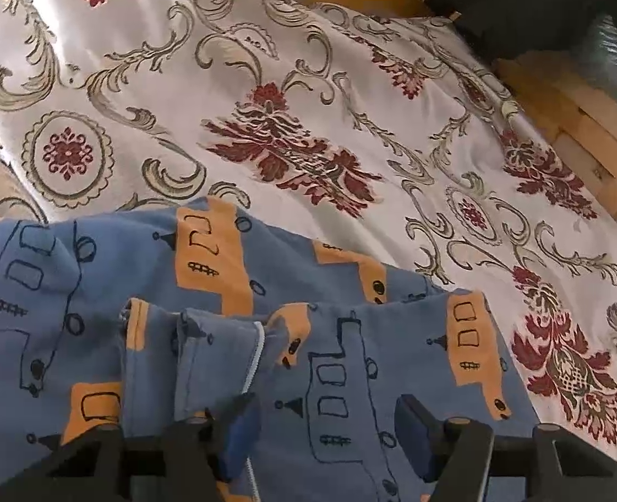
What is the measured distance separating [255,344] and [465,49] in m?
0.640

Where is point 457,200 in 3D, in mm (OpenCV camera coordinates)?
(161, -58, 426)

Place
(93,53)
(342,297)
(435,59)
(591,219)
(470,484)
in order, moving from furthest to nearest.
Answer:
(435,59)
(591,219)
(93,53)
(342,297)
(470,484)

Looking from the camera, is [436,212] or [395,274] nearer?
[395,274]

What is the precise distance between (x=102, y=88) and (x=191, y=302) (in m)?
0.222

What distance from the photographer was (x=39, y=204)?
0.188 metres

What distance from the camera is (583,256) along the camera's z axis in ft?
1.360

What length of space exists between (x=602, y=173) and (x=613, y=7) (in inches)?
11.74

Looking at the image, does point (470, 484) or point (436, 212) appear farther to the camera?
point (436, 212)

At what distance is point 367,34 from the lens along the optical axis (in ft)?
1.959

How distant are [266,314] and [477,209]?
32.5cm

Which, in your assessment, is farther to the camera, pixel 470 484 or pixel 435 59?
pixel 435 59

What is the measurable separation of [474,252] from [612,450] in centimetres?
22.8

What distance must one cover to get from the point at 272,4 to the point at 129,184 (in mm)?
314

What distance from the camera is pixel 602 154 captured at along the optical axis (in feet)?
1.829

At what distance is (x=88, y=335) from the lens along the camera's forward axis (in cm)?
15.0

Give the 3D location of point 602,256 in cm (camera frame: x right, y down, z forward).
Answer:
(35.2, -0.5, 40.1)

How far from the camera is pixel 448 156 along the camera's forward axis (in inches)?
19.73

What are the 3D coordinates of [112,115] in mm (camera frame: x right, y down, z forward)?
(-147, -105, 271)

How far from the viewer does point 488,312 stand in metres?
0.236

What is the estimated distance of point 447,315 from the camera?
0.235 metres

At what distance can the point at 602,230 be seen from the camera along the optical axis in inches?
16.49

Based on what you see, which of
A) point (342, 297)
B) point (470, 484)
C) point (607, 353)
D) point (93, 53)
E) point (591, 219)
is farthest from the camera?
point (591, 219)
